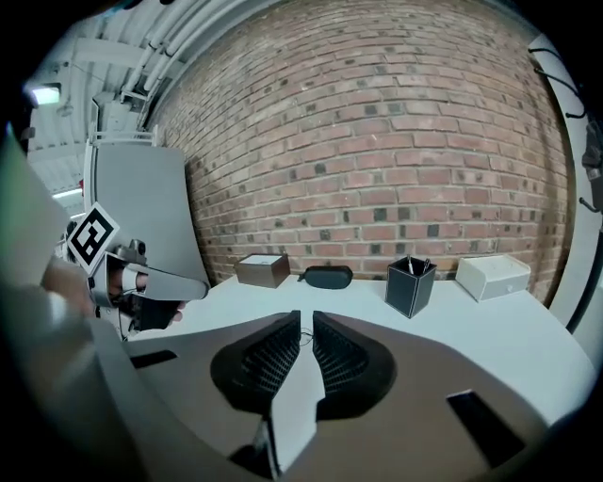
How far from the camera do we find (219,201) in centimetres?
67.4

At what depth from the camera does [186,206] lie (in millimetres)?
666

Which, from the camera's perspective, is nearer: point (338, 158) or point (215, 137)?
point (338, 158)

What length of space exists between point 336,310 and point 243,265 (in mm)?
386

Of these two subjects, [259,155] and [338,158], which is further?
[259,155]

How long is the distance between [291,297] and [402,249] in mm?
406

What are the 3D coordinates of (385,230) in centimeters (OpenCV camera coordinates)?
(26.8, -3.8, 43.3)

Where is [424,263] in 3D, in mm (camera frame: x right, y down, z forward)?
(298, 53, 291)

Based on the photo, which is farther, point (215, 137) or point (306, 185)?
point (215, 137)

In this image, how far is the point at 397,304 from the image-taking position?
30.5 centimetres

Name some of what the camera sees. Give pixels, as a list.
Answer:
- glasses (305,335)

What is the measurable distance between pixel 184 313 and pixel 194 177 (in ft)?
2.532

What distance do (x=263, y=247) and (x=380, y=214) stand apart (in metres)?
0.496

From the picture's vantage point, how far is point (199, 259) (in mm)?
745

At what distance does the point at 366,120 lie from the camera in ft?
1.168

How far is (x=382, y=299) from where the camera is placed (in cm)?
36.5

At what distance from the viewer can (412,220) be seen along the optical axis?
1.287ft

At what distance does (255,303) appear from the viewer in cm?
43.5
